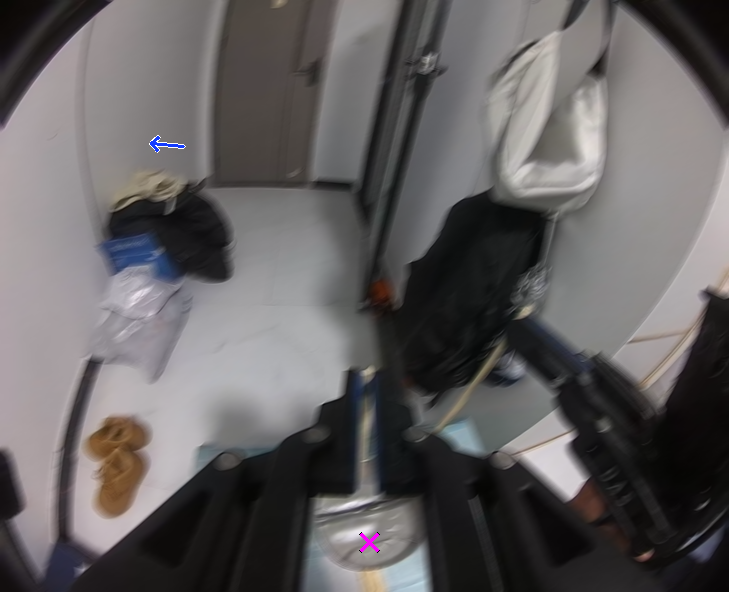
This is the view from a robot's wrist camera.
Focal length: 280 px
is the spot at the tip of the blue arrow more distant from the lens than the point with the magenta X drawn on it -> Yes
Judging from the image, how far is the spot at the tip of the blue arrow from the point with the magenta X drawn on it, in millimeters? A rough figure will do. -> 1770 mm
